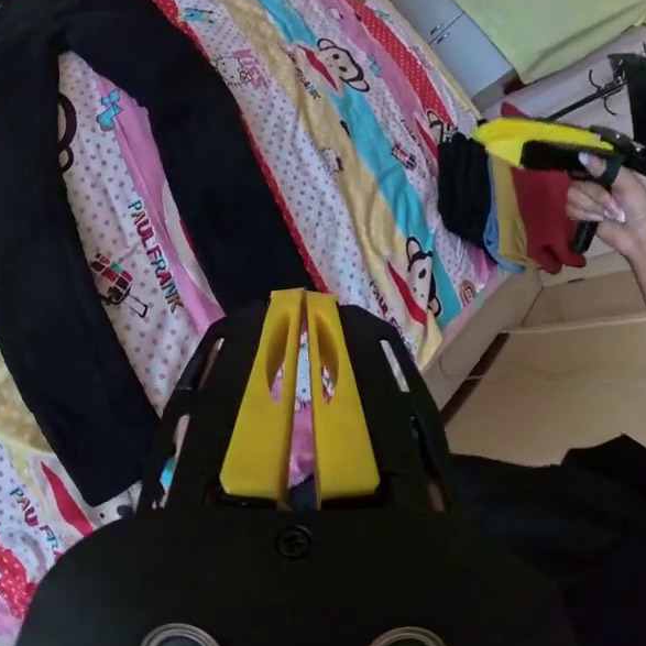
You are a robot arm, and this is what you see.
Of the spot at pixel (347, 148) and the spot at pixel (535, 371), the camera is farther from the spot at pixel (535, 371).
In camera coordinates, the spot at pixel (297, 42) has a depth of 0.590 m.
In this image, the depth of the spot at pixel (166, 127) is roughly 0.417 m.
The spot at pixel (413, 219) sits 0.688 m from the camera.
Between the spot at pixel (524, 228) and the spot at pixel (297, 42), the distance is 0.731 m.
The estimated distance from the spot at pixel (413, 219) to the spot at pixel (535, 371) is 1.322 m.
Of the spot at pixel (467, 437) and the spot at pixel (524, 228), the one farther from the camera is the spot at pixel (467, 437).
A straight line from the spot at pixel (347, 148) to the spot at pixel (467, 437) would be 1.384 m long.
